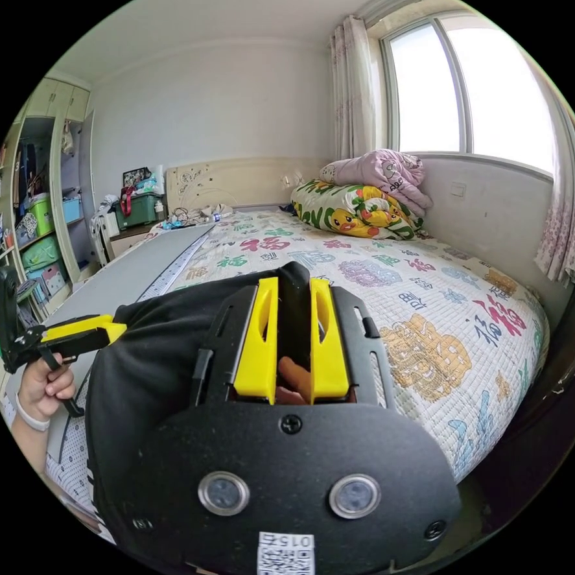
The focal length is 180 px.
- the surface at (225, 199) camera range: 2056 mm
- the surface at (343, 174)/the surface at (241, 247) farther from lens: the surface at (343, 174)
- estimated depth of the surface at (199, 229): 1369 mm
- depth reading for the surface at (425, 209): 1016 mm
